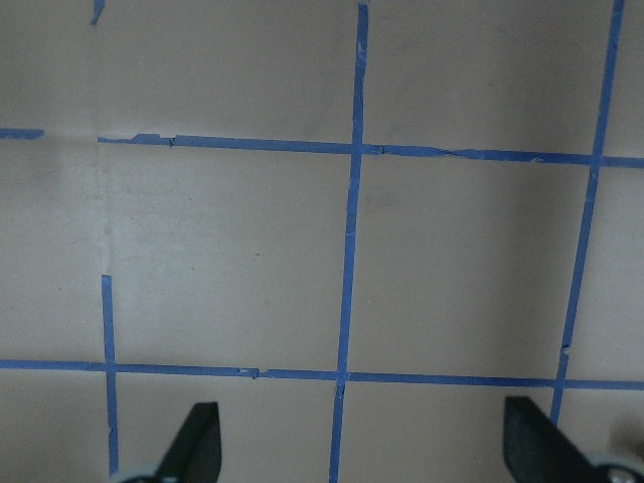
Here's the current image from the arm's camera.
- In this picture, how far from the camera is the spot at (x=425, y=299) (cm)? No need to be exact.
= 49
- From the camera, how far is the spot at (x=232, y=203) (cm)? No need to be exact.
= 47
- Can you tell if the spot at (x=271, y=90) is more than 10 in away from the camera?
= Yep
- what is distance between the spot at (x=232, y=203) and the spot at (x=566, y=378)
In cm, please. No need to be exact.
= 40
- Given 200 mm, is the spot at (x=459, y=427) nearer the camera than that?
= Nope
